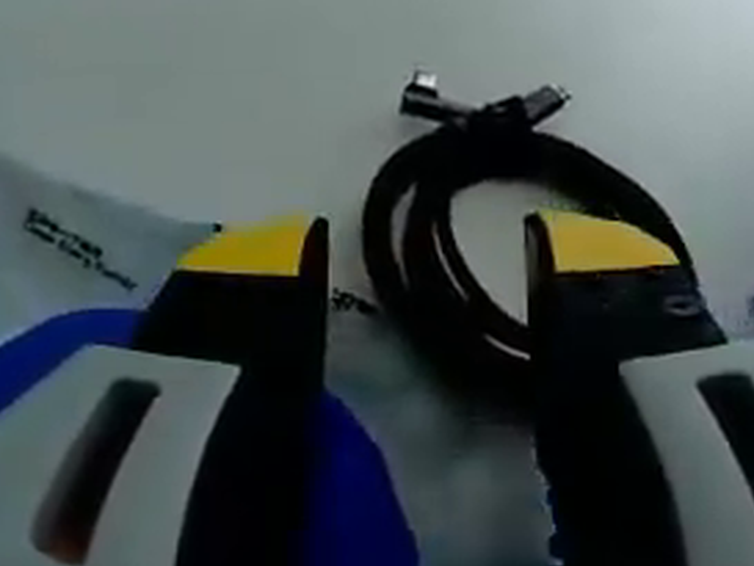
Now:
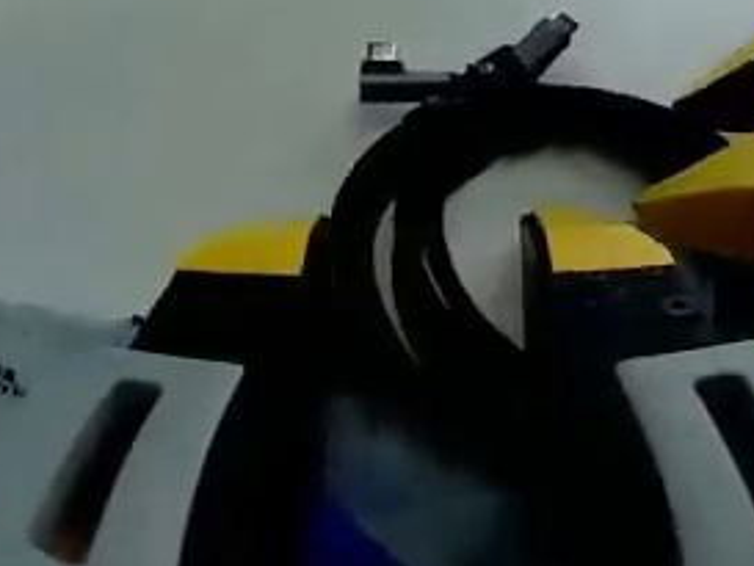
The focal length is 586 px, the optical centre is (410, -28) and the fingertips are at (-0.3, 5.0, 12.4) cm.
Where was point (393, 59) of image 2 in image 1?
[432, 86]
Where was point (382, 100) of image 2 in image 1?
[418, 115]
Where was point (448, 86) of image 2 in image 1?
[469, 117]
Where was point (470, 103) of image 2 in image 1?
[483, 133]
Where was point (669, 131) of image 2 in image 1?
[629, 192]
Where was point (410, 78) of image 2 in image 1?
[441, 104]
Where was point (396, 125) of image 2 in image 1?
[423, 136]
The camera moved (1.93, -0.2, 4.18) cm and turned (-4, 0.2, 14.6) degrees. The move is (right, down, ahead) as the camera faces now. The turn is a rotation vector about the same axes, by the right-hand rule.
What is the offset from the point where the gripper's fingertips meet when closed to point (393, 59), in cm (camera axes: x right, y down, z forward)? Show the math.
Same point in image 1: (432, 86)
Lens distortion: small
With the camera's turn undone = (432, 86) rotated by (4, -0.2, -14.6) degrees = (452, 36)
Disparity in x = 452 - 393 = 59 px
Pixels from centre = 452 - 410 = 42 px
Depth = (focal length * move right - pixels from centre * move ahead) / disparity = (586 * 1.93 - 42 * 4.18) / 59 = (1130.98 - 175.56) / 59 = 955.42 / 59 = 16.2 cm
Right of the camera = (x - centre x) * depth / focal length = (393 - 410) * 16.2 / 586 = -0.5 cm
Down from the camera = (y - centre y) * depth / focal length = (59 - (-28)) * 16.2 / 586 = 2.4 cm
Offset = (right, down, depth) - fingertips = (-0.5, 2.4, 16.2) - (-0.3, 5.0, 12.4) = (-0.2, -2.6, 3.8) cm
If I closed now, would that point be between the fingertips? no
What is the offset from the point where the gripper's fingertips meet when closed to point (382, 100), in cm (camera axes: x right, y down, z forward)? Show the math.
Same point in image 1: (418, 115)
Lens distortion: small
With the camera's turn undone = (418, 115) rotated by (4, -0.2, -14.6) degrees = (446, 66)
Disparity in x = 446 - 382 = 64 px
Pixels from centre = 446 - 410 = 36 px
Depth = (focal length * move right - pixels from centre * move ahead) / disparity = (586 * 1.93 - 36 * 4.18) / 64 = (1130.98 - 150.48) / 64 = 980.5 / 64 = 15.3 cm
Right of the camera = (x - centre x) * depth / focal length = (382 - 410) * 15.3 / 586 = -0.7 cm
Down from the camera = (y - centre y) * depth / focal length = (100 - (-28)) * 15.3 / 586 = 3.3 cm
Offset = (right, down, depth) - fingertips = (-0.7, 3.3, 15.3) - (-0.3, 5.0, 12.4) = (-0.4, -1.7, 2.9) cm
If I closed now, would that point be between the fingertips? no
